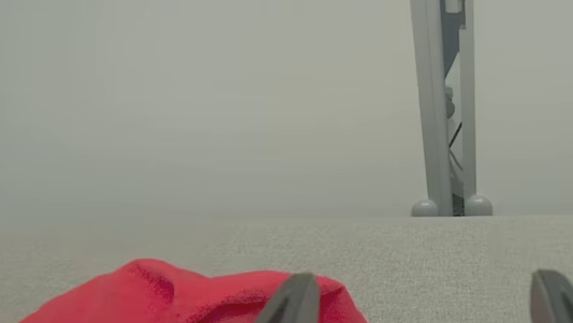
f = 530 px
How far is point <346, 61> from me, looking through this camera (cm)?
69.5 centimeters

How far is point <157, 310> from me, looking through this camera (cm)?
21.5 centimeters

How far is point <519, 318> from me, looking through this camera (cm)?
28.9 centimeters

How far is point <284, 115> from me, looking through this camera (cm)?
74.8 centimeters

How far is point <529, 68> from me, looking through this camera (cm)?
62.7 centimeters

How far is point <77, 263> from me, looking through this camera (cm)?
48.0 centimeters

